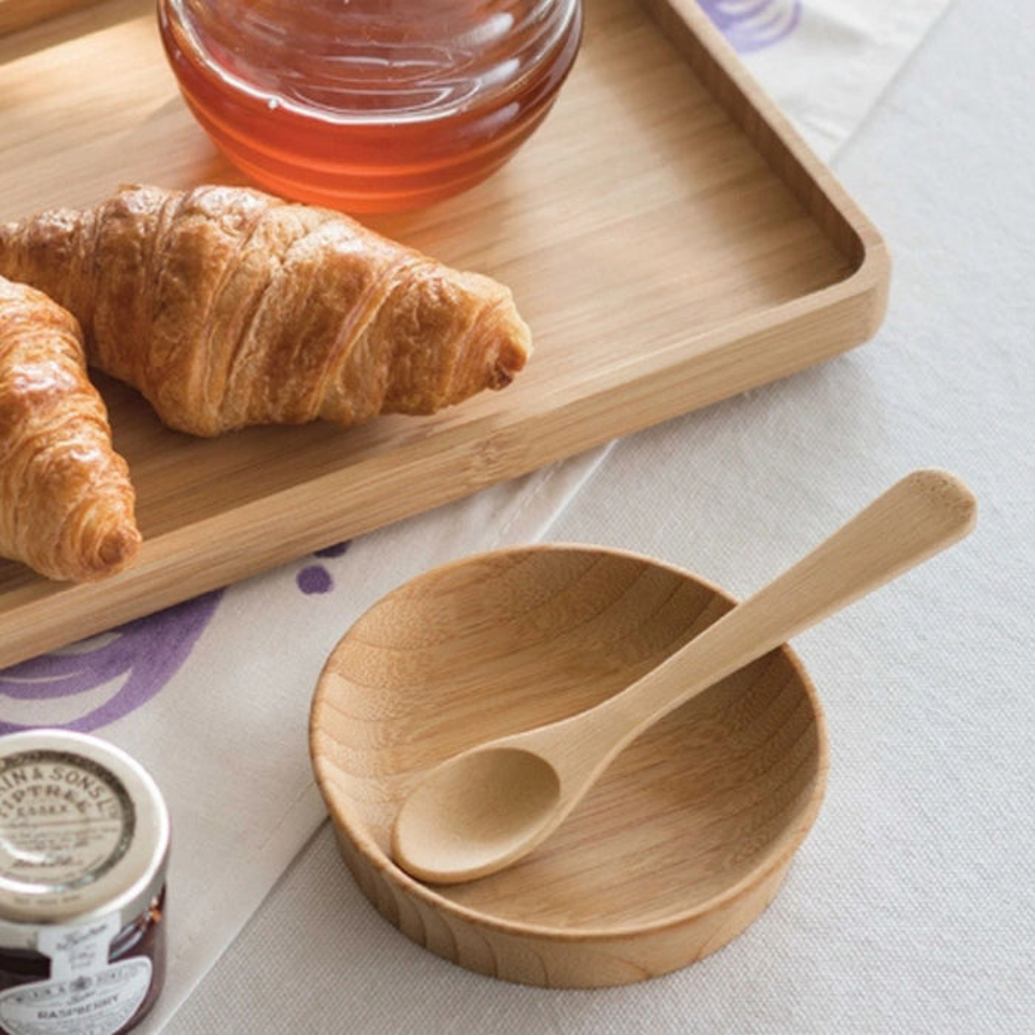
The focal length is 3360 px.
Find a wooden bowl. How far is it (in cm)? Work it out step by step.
Pixel: (630, 825)
Opposite edges: (328, 661), (790, 861)
Apparent span = sqrt((790 - 328)**2 + (861 - 661)**2) = 503 px
Actual span ~ 11.6 cm
Depth = focal length * actual span / apparent span = 3360 * 11.6 / 503 = 77.5 cm
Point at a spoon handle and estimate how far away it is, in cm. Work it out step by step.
Pixel: (803, 595)
Opposite edges: (596, 734), (966, 488)
Apparent span = sqrt((966 - 596)**2 + (734 - 488)**2) = 444 px
Actual span ~ 10.2 cm
Depth = focal length * actual span / apparent span = 3360 * 10.2 / 444 = 77.2 cm
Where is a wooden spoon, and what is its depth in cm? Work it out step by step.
Pixel: (578, 745)
Opposite edges: (401, 865), (964, 488)
Apparent span = sqrt((964 - 401)**2 + (865 - 488)**2) = 678 px
Actual span ~ 15.4 cm
Depth = focal length * actual span / apparent span = 3360 * 15.4 / 678 = 76.3 cm
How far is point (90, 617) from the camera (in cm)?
80.1
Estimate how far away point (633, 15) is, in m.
0.969
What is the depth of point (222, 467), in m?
0.835
